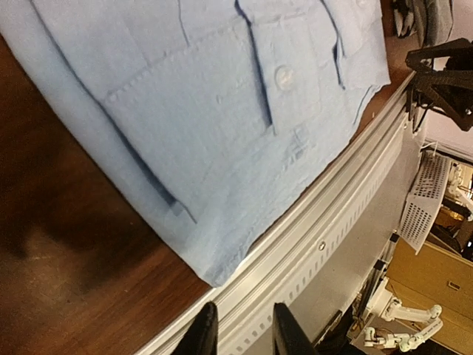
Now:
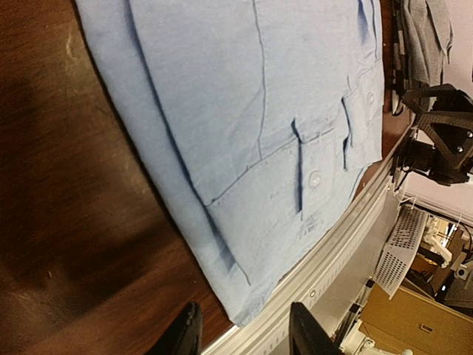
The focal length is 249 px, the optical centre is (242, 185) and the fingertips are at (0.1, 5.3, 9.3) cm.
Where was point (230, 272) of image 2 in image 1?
[172, 208]
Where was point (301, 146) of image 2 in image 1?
[251, 28]
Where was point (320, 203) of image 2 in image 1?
[302, 115]
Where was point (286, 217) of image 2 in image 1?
[251, 130]
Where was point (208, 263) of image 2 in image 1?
[131, 191]
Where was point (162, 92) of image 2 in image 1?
out of view
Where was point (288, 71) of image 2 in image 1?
out of view
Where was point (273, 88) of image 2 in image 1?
out of view
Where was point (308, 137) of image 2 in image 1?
[262, 19]
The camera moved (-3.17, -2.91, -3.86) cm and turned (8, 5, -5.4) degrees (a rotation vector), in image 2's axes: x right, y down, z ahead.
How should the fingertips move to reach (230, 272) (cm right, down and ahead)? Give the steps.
In image 1: (172, 208)
Lens distortion: small
Without the rotation = (172, 208) rotated by (-8, -5, 5.4) degrees = (142, 237)
Shift in x = 142 - 230 = -88 px
Pixels from centre = 142 - 242 = -100 px
Depth = (focal length × move right - pixels from centre × move ahead) / shift = (249 × (-3.17) - (-100) × (-3.86)) / (-88) = (-789.33 - 386) / (-88) = -1175.33 / (-88) = 13.4 cm
Right of the camera ≈ -0.7 cm
Down from the camera ≈ 4.9 cm
From the fingertips = (right, down, depth) - fingertips = (-0.7, 4.9, 13.4) - (0.1, 5.3, 9.3) = (-0.8, -0.4, 4.1) cm
Would closing now pinch that exact spot? no
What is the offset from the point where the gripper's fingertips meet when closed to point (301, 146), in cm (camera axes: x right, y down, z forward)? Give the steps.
In image 1: (251, 28)
Lens distortion: too large to triangulate
Estimated depth ≈ 13.6 cm
Right of the camera = (x - centre x) × depth / focal length = (301 - 242) × 13.6 / 249 = 3.2 cm
Down from the camera = (y - centre y) × depth / focal length = (146 - 185) × 13.6 / 249 = -2.1 cm
From the fingertips = (right, down, depth) - fingertips = (3.2, -2.1, 13.6) - (0.1, 5.3, 9.3) = (3.1, -7.4, 4.3) cm
Would closing now pinch that exact spot? no
